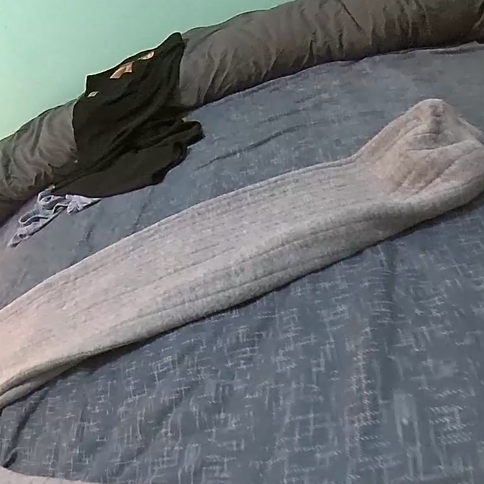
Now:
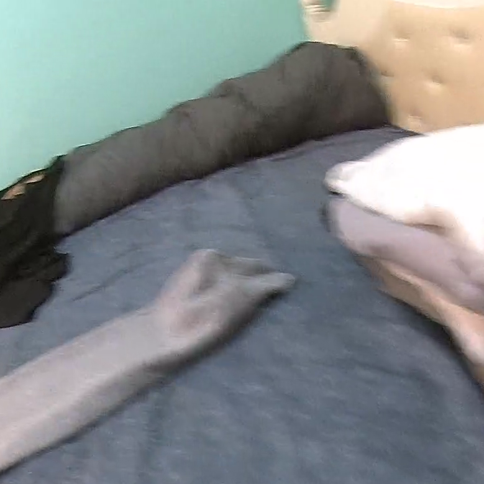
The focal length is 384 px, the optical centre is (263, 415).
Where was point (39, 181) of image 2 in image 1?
[152, 58]
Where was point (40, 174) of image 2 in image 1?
[152, 52]
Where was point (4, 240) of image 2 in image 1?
[110, 116]
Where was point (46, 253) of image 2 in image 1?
[168, 123]
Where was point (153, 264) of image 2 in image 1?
[326, 126]
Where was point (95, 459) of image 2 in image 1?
[289, 332]
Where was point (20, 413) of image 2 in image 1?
[156, 274]
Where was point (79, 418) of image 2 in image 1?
[256, 278]
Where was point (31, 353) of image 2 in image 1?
[165, 213]
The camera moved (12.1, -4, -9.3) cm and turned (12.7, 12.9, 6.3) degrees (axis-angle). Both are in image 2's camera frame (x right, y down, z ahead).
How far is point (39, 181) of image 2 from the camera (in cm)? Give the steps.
In image 1: (152, 58)
Lens distortion: too large to triangulate
Depth ≈ 74.5 cm
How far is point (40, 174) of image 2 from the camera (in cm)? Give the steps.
In image 1: (152, 52)
Lens distortion: too large to triangulate
Depth ≈ 76.3 cm
